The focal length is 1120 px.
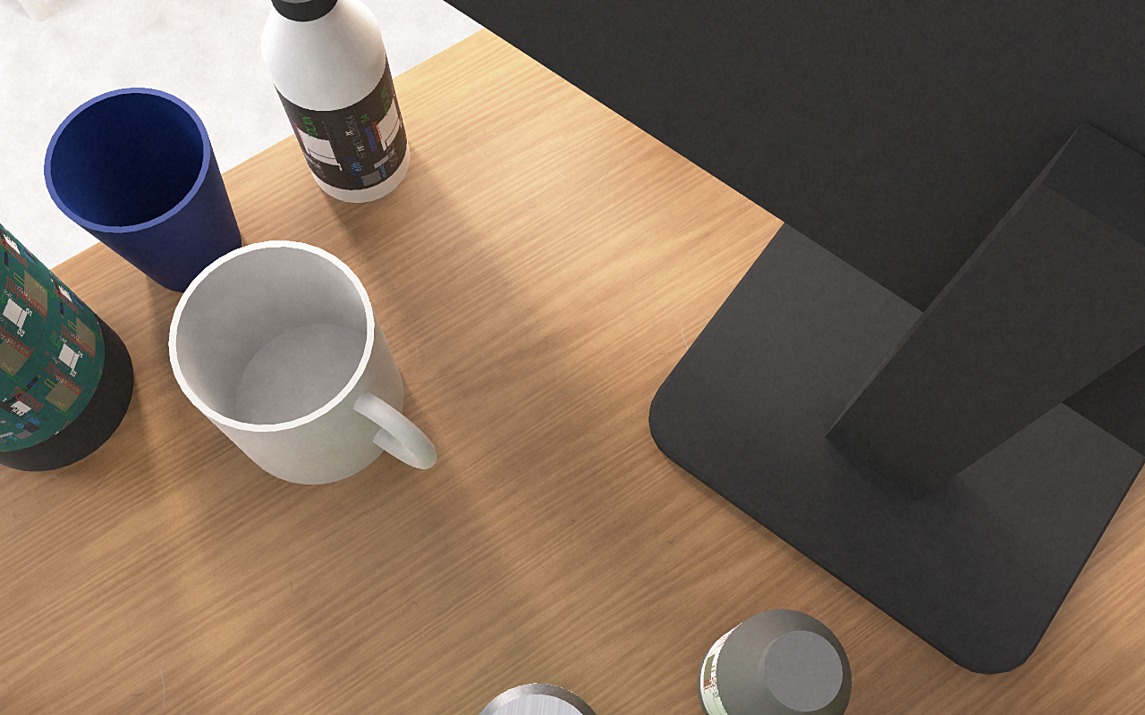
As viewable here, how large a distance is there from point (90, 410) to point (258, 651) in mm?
142

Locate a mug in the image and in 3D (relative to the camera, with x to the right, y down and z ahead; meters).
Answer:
(291, 362), at (-0.146, 0.003, 0.585)

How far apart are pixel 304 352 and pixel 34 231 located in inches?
41.00

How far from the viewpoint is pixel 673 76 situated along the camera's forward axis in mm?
441

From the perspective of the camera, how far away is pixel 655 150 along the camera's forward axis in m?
0.633

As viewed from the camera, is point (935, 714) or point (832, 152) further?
point (935, 714)

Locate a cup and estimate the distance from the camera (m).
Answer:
[140,180], 0.582 m

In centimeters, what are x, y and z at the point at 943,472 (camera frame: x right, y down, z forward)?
(16.9, 5.2, 51.1)

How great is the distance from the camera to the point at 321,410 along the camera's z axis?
0.476 meters

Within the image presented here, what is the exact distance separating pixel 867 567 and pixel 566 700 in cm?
20.4

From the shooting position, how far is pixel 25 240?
1.448 meters

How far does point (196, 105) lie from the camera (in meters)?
1.517

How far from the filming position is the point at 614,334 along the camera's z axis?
0.596 m

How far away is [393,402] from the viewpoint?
55.2cm

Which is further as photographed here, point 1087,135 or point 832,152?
point 832,152

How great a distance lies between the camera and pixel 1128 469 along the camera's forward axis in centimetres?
56.5

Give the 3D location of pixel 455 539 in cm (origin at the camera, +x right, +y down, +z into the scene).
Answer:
(-5.8, 9.1, 55.9)

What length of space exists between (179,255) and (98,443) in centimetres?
10.8

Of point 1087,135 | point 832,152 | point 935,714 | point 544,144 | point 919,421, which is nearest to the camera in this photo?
point 1087,135
